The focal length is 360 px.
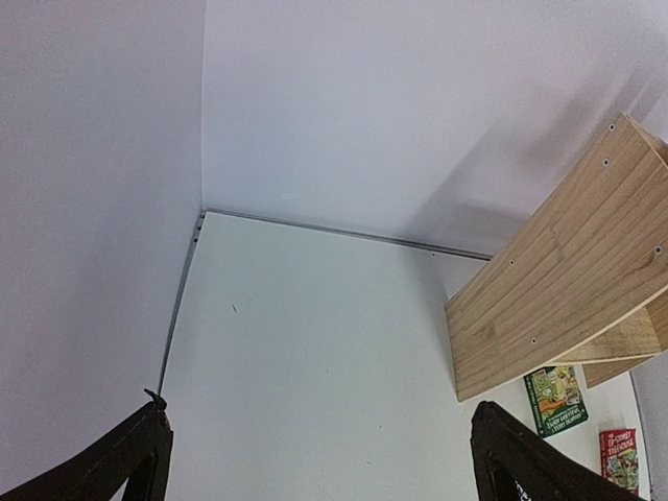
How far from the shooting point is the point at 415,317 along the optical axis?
644 mm

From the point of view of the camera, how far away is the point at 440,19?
0.40 metres

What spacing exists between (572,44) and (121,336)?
0.72 meters

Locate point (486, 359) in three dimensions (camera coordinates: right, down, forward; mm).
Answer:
(261, 184, 511)

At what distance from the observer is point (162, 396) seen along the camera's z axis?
18.01 inches

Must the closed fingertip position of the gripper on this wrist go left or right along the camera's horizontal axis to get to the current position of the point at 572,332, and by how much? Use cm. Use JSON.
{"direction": "right", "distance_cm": 30.1}

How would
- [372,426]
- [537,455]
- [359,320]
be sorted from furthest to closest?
[359,320]
[372,426]
[537,455]

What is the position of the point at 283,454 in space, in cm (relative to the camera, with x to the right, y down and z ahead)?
(-5.9, 30.3, 45.1)

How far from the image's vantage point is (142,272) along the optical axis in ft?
1.23

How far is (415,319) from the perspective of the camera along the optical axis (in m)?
0.64

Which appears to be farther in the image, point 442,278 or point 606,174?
point 442,278

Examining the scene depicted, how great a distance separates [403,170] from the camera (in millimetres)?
613

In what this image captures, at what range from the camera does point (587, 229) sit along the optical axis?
0.35 metres

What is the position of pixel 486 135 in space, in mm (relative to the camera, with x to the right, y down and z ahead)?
(276, -186, 544)

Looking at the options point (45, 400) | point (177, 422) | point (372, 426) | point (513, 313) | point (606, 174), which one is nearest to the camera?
point (45, 400)

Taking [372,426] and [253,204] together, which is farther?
[253,204]

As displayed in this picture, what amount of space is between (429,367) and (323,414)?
0.692 ft

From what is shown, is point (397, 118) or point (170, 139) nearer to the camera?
point (170, 139)

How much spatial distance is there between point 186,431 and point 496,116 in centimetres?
68.2

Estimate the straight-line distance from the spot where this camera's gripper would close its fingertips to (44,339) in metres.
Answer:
0.20

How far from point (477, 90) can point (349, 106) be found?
8.01 inches

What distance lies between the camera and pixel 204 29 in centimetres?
40.5

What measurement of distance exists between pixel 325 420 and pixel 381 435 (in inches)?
3.71

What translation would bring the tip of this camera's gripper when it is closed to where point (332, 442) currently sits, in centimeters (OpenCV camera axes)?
(1.2, 24.2, 38.4)

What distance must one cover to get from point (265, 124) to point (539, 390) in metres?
0.71

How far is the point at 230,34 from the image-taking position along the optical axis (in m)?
0.41

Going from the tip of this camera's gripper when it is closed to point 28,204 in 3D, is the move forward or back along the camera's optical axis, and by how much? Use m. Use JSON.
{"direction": "forward", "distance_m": 0.054}
